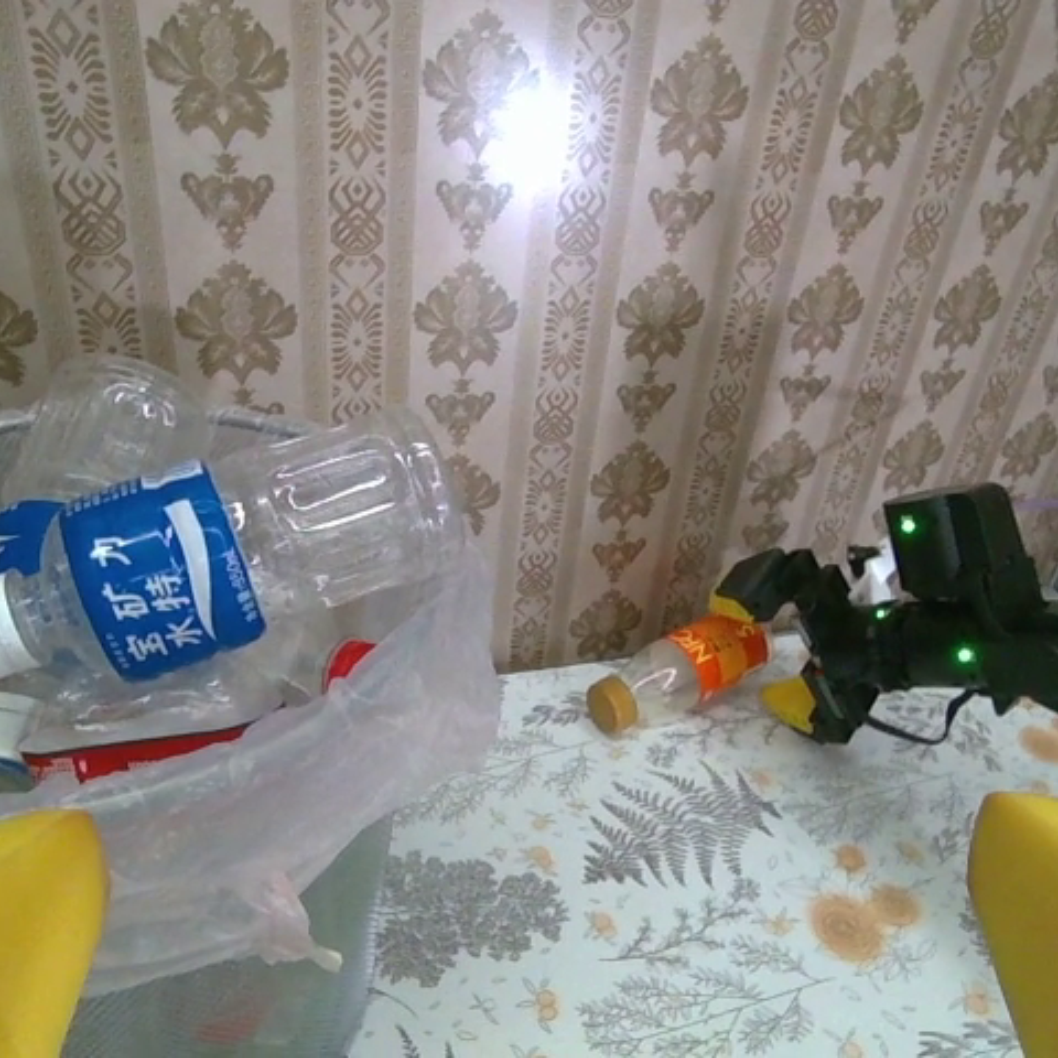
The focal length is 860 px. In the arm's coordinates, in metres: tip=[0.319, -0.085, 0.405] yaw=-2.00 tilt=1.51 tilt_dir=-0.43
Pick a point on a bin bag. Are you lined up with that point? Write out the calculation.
Bin bag: pixel (353, 730)
Where the gripper would land if lowered straight down: below the picture
Offset right in the picture ≈ -0.043 m
Offset up in the picture ≈ 0.133 m
Picture right, in the arm's axes = (cos(yaw), sin(yaw)) = (cos(-2.00), sin(-2.00)) = (-0.416, -0.909)
Picture up, in the arm's axes = (-sin(yaw), cos(yaw)) = (0.909, -0.416)
Move = offset right × picture right + offset up × picture up = -0.043 × (-0.416, -0.909) + 0.133 × (0.909, -0.416) = (0.139, -0.016) m
Target = tip + move = (0.319, -0.085) + (0.139, -0.016) = (0.458, -0.101) m
Length of the move = √(0.139² + (-0.016)²) = 0.140 m
Lined up (within 0.02 m)? 0.140 ≥ 0.02, so no
